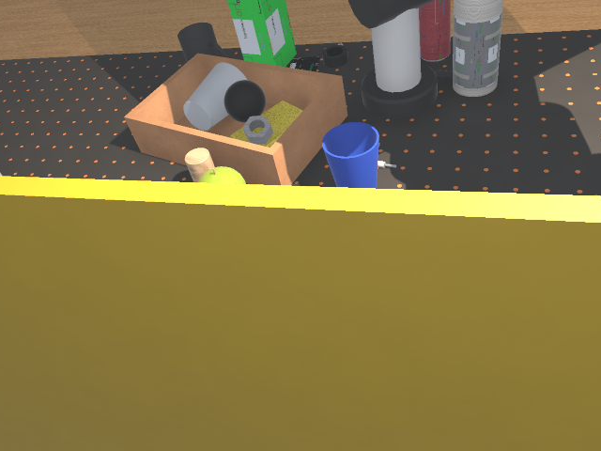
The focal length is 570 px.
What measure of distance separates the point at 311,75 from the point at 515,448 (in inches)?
24.10

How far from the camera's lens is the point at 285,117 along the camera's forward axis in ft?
2.991

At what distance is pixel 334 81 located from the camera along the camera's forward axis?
0.883 meters

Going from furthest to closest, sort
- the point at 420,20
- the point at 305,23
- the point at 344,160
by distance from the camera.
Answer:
the point at 305,23 > the point at 420,20 > the point at 344,160

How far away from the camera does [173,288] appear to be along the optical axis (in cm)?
45.9

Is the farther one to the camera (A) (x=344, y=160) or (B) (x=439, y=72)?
(B) (x=439, y=72)

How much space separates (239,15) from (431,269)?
2.569 feet

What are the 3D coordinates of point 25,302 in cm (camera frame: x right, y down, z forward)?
(-26.8, 7.5, 54.7)

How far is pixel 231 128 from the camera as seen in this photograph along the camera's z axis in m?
0.974

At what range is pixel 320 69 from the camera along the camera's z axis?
105.8cm

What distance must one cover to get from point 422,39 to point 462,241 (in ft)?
2.406

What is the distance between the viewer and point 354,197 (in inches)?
13.72

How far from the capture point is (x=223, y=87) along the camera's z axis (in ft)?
3.098

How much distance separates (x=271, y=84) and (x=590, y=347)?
70.9cm

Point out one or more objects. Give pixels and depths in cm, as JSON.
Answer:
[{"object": "nut", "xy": [255, 124], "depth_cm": 88.1}, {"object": "cup", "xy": [211, 97], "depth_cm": 93.2}, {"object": "ball", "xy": [244, 101], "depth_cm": 87.6}]

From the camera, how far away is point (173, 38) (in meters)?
2.649

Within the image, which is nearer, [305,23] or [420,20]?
[420,20]

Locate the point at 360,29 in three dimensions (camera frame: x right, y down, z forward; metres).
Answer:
(0.246, -0.812, 2.373)
